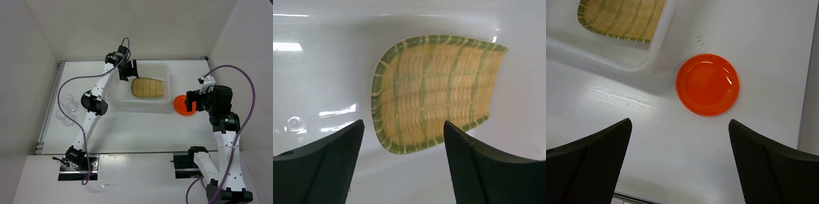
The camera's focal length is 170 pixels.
Give an estimate of the distance between the spot at 366,114 and the plastic bin at 324,64. Round it. Reply in plain English.
Straight-line distance, the spot at 366,114 to the plastic bin at 324,64: 9 centimeters.
I'd like the distance from the camera to the spot at 484,159. Round it. Use a full sentence.
In this image, the depth of the spot at 484,159 is roughly 7 centimeters.
Estimate the distance from the camera to the spot at 498,102. Round it. Use a full sentence.
Along the camera's viewing axis, the spot at 498,102 is 29 centimeters out.
Checking: how far is the spot at 393,126 from my camera right now? Round it. Use a full sentence.
The distance between the lens and the spot at 393,126 is 23 centimeters.
The plastic bin at 324,64 is less than 9.3 centimeters from camera, true? Reply YES or NO.
NO
Camera-to-spot at 386,25 range? Round it. Use a full sentence.
The camera sees the spot at 386,25 at a depth of 20 centimeters.
